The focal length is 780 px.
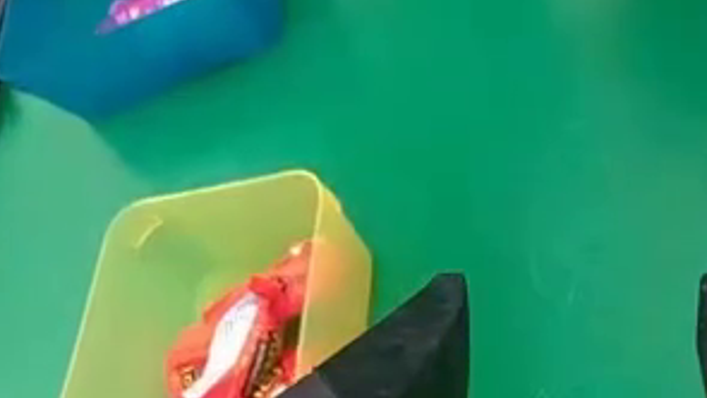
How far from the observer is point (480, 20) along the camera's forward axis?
46.3 centimetres

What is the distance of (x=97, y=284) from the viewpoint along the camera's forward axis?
41.2 centimetres

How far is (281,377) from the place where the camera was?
0.382m

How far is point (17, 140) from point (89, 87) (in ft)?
0.326

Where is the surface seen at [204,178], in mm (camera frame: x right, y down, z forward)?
(-89, -13, 513)

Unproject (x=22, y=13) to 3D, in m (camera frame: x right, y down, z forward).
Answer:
(-0.227, -0.131, 0.596)

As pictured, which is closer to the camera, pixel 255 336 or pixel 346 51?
pixel 255 336

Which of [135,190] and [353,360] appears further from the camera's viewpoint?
[135,190]

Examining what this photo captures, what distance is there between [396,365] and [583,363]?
0.926 feet

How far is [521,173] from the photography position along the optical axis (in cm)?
39.8

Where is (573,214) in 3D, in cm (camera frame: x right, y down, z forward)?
(10.9, 0.8, 37.2)

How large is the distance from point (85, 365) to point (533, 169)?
234mm

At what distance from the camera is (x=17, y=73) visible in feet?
1.789

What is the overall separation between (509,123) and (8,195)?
370 mm

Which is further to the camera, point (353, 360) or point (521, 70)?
point (521, 70)

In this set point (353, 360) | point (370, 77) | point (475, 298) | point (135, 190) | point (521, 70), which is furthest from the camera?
point (135, 190)

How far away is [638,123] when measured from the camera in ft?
1.238

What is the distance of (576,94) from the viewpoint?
1.327 ft

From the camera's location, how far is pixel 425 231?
412 mm

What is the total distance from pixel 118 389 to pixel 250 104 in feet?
0.650

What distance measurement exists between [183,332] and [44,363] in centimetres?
11.0

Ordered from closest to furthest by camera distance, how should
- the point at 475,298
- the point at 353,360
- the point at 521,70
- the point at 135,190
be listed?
1. the point at 353,360
2. the point at 475,298
3. the point at 521,70
4. the point at 135,190

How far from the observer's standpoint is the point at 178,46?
0.535 metres
